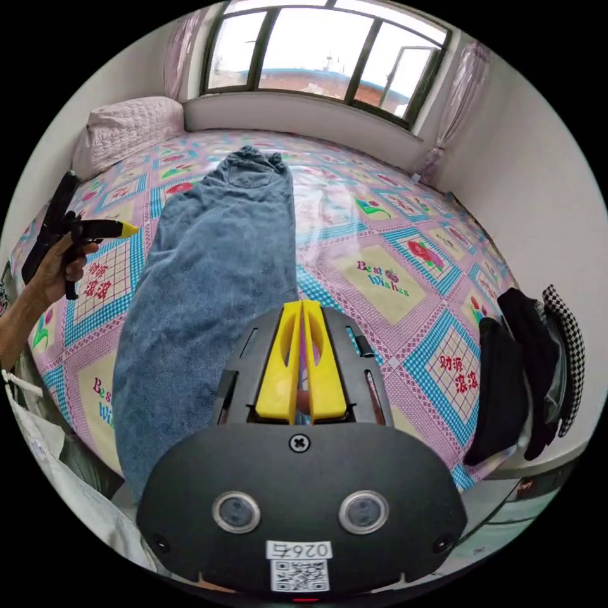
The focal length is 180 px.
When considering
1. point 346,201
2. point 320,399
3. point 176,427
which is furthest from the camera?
point 346,201

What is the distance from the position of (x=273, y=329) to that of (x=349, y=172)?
0.902m

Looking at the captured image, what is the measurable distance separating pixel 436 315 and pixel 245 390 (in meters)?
0.397

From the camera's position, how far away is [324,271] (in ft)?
1.015

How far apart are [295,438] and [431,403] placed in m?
0.294

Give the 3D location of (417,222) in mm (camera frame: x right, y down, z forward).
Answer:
(426, -322, 554)

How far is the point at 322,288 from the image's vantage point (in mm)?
288

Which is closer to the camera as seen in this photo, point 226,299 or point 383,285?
point 226,299

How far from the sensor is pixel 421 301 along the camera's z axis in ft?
1.082

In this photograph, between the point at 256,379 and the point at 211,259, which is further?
the point at 211,259

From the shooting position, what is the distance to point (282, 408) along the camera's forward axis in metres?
0.061

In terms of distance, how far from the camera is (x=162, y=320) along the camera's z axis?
0.194 meters

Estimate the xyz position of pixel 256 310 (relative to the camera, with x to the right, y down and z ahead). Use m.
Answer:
(-0.066, 0.004, 0.236)

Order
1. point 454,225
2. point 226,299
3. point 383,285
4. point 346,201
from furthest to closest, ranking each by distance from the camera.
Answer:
point 454,225, point 346,201, point 383,285, point 226,299

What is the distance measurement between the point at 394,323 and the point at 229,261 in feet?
0.958

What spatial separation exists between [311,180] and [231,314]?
546 millimetres

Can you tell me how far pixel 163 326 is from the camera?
191mm

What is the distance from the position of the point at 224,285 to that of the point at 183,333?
88 millimetres

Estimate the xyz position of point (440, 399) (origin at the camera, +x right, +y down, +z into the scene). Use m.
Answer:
(0.228, 0.156, 0.225)

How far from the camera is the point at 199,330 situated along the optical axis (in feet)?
0.669

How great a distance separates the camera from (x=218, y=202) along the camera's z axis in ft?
1.096

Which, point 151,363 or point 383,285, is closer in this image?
point 151,363

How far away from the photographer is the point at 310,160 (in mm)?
669
